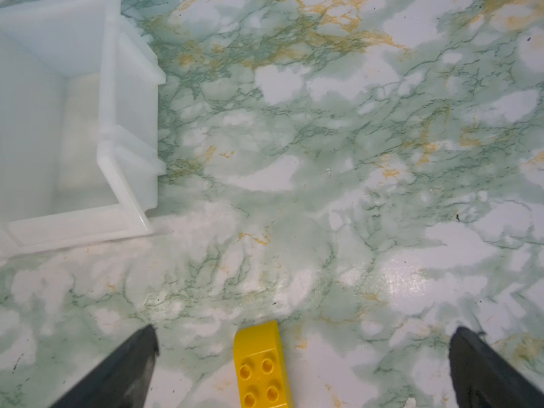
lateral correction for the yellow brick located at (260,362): left
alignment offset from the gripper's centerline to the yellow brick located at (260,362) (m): 0.026 to the left, then 0.118 down
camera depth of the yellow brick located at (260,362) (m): 0.211
